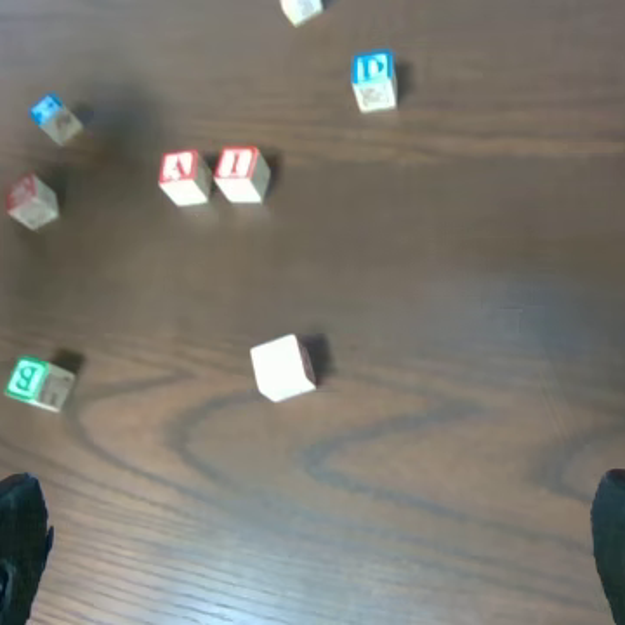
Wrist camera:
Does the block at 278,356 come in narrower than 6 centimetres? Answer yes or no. yes
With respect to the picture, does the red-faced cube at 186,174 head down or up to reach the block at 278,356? down
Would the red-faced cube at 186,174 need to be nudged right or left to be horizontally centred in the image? right
